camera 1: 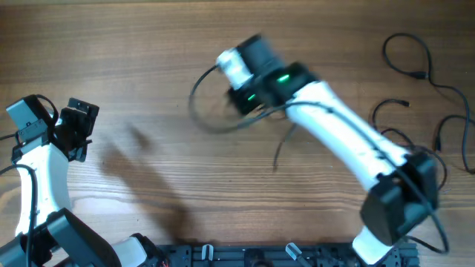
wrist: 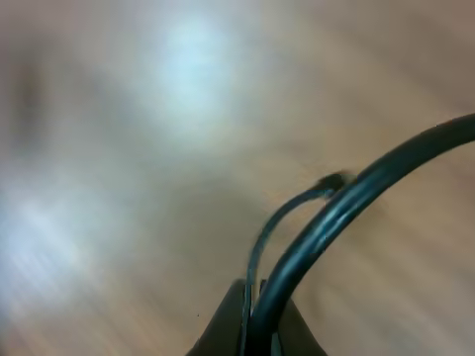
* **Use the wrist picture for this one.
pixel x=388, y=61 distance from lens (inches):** 9.6
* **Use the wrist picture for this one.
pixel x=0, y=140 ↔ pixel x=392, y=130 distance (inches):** 13.8
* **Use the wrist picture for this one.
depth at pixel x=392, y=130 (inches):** 9.4
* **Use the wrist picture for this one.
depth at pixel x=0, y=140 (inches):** 12.4
